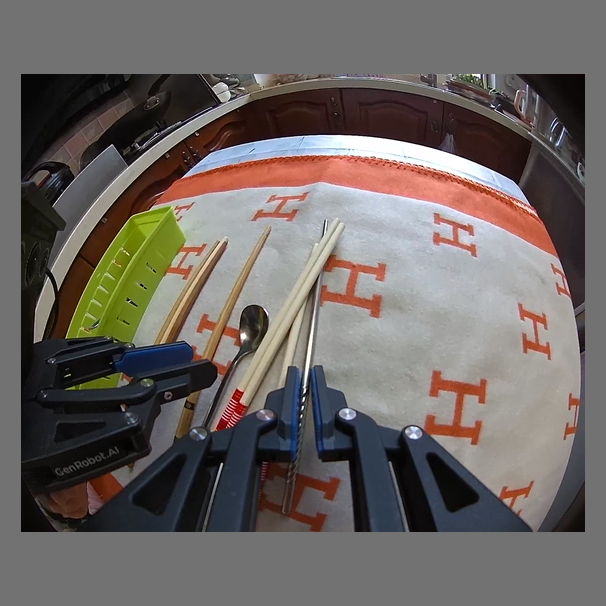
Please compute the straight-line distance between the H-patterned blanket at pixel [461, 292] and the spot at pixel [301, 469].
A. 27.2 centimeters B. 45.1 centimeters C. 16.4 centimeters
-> C
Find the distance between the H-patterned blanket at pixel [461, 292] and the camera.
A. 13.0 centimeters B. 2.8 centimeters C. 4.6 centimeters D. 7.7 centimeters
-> A
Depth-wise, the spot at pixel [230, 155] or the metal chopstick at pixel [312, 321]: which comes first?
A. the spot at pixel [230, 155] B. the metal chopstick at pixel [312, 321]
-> B
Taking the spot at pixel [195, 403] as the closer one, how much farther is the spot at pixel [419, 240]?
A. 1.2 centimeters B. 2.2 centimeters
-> B
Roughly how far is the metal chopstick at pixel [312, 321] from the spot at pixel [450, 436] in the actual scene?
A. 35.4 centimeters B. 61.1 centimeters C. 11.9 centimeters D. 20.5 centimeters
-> C
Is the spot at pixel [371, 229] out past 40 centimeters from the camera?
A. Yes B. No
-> B
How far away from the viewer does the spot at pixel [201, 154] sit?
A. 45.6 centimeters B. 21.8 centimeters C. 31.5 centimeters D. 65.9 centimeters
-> A
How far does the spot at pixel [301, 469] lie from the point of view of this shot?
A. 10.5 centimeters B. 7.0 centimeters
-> A
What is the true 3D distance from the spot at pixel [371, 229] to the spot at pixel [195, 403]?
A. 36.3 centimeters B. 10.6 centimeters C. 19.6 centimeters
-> C
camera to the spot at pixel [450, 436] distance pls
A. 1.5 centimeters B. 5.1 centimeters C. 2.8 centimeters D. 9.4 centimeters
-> D
